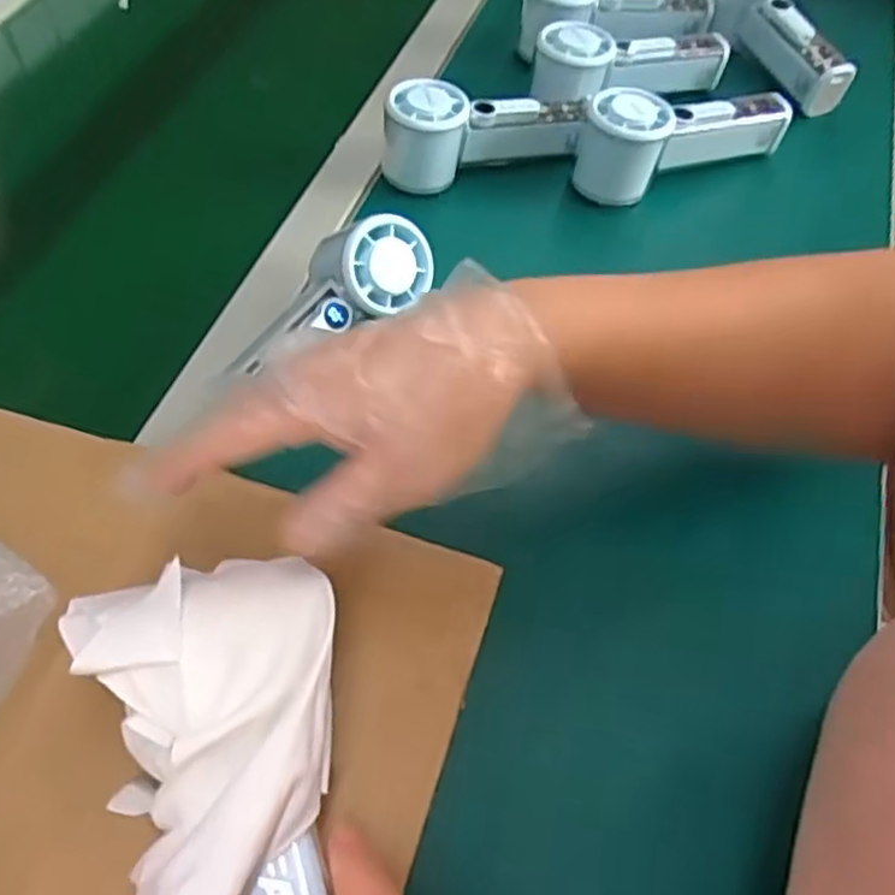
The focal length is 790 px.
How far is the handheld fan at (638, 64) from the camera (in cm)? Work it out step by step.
Edge pixels: (531, 64), (727, 64)
Physical size ≈ 14.7 cm
Apparent size = 727 - 531 = 196 px
Depth = focal length * physical size / apparent size = 790 * 14.7 / 196 = 59.2 cm
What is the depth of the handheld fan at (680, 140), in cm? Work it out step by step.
Edge pixels: (578, 134), (782, 141)
Physical size ≈ 14.0 cm
Apparent size = sqrt((782 - 578)^2 + (141 - 134)^2) = 204 px
Depth = focal length * physical size / apparent size = 790 * 14.0 / 204 = 54.2 cm
